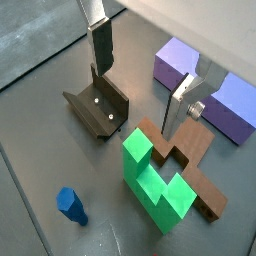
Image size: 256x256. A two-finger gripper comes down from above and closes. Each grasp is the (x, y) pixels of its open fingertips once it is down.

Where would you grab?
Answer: [[123, 189], [163, 150]]

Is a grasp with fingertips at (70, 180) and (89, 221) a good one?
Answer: Yes

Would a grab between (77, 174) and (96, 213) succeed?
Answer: No

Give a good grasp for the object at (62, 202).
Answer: [[60, 227], [84, 189]]

